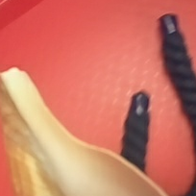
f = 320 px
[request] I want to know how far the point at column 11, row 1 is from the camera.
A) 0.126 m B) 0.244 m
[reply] B) 0.244 m
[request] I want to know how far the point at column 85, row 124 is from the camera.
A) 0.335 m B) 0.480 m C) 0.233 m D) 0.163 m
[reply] C) 0.233 m
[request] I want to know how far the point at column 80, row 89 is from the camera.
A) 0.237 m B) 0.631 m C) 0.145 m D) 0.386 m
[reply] A) 0.237 m
